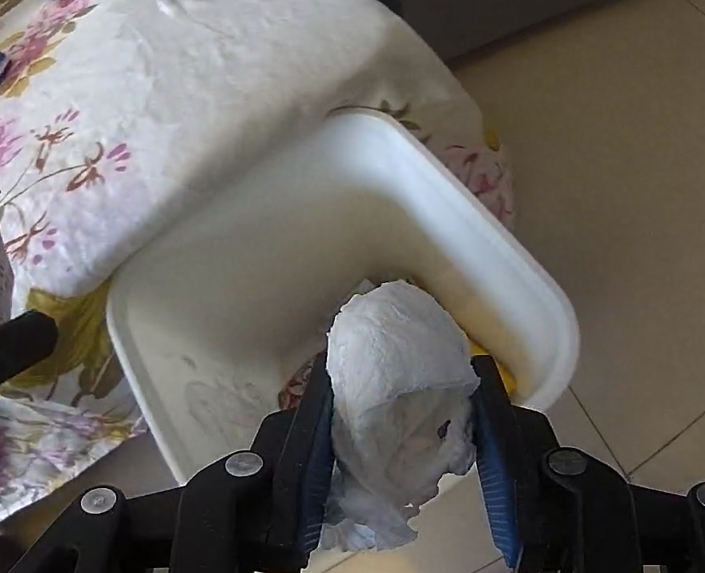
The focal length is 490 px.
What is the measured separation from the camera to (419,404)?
102 mm

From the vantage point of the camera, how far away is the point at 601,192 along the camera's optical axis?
514 millimetres

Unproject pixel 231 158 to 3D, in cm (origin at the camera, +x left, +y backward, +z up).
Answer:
(6.7, -25.5, 6.8)

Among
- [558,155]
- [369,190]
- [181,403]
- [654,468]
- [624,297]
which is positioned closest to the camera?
[181,403]

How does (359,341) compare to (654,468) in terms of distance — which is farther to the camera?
(654,468)

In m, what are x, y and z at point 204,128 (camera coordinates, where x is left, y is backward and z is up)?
(0.085, -0.259, 0.087)

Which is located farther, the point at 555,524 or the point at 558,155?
the point at 558,155

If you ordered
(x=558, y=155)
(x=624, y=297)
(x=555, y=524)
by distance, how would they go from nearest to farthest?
(x=555, y=524) < (x=624, y=297) < (x=558, y=155)

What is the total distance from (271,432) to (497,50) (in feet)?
2.187

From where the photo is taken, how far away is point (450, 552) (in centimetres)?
42.9

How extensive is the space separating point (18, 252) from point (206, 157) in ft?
0.470

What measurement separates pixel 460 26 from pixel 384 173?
1.027ft

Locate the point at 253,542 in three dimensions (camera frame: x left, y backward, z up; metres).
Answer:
(0.016, -0.069, -0.040)

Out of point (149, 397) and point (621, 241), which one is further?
point (621, 241)

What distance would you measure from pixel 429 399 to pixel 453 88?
258 mm

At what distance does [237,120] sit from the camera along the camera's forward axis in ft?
0.838

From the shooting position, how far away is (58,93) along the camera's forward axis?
1.052 ft

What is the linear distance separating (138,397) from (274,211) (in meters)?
0.155

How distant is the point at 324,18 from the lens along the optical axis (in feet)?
0.905

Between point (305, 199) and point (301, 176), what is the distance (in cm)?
2.9

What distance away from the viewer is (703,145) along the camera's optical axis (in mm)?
503

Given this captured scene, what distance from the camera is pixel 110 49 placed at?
32.5 centimetres

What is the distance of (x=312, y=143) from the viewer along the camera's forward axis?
297mm
